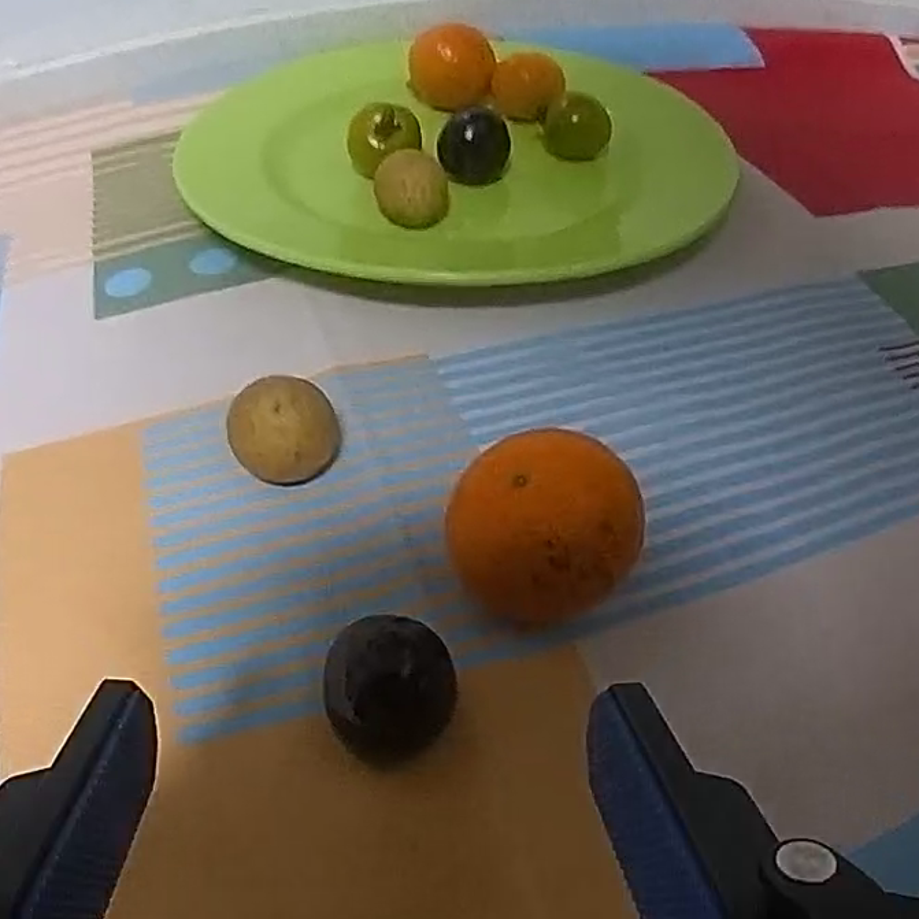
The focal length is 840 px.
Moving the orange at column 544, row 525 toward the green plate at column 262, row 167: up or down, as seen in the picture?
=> Up.
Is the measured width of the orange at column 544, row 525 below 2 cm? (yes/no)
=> No.
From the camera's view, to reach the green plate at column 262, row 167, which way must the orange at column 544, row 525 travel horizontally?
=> Left.
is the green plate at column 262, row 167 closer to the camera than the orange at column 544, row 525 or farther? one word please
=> Farther.
